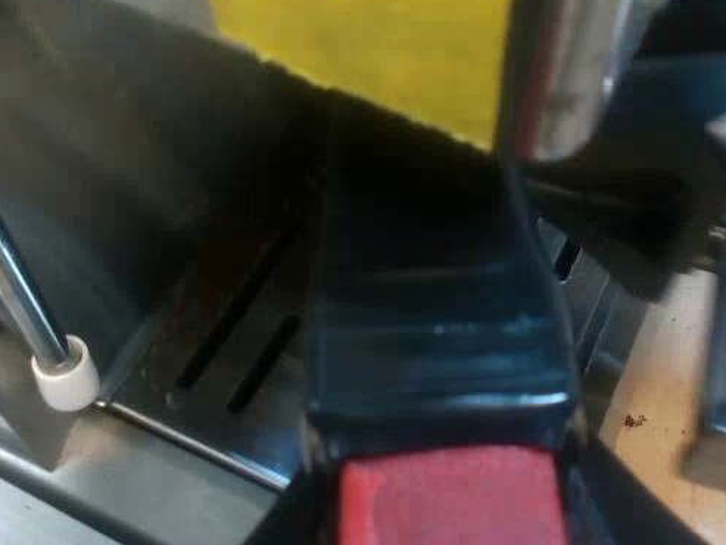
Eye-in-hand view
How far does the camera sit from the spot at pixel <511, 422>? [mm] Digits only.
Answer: 84
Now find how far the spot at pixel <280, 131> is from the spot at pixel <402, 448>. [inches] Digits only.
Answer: 8.2
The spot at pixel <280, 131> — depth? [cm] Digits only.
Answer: 28.2
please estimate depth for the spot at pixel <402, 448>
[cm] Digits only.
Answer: 8.4
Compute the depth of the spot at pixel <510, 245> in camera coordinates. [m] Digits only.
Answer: 0.094
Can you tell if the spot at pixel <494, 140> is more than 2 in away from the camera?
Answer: Yep
